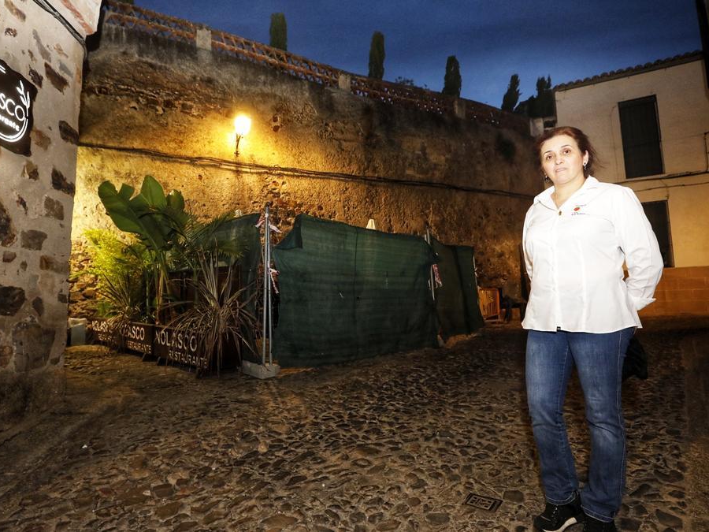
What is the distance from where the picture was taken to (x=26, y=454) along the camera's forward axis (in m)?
2.40

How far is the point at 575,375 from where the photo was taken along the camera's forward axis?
4.76 m

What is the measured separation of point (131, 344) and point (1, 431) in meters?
3.27

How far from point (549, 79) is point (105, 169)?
28518 mm

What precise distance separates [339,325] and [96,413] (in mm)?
2853

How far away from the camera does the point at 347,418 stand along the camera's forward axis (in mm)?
3256

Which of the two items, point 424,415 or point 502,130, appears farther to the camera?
point 502,130

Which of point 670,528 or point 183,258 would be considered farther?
point 183,258

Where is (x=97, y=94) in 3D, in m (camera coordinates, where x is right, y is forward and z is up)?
(-5.09, 7.78, 3.39)

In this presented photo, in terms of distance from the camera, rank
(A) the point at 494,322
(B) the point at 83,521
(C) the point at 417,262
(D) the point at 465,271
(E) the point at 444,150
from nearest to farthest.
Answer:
(B) the point at 83,521
(C) the point at 417,262
(D) the point at 465,271
(A) the point at 494,322
(E) the point at 444,150

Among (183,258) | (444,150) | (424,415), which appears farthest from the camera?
(444,150)

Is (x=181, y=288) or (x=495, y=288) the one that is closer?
(x=181, y=288)

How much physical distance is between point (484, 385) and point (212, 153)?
7.47 metres

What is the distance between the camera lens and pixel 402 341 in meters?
6.20

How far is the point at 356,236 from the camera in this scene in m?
5.52

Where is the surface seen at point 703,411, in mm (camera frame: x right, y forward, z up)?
(2548, 3363, -1074)

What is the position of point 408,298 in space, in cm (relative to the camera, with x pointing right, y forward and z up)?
(77, 633, -48)

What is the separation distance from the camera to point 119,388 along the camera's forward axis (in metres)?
3.98

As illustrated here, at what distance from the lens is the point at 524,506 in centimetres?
200

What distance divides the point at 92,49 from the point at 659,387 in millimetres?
10304

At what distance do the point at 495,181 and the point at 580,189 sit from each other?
40.7 feet

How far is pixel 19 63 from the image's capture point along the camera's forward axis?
279 cm

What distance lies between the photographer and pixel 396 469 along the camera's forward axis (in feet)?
7.81
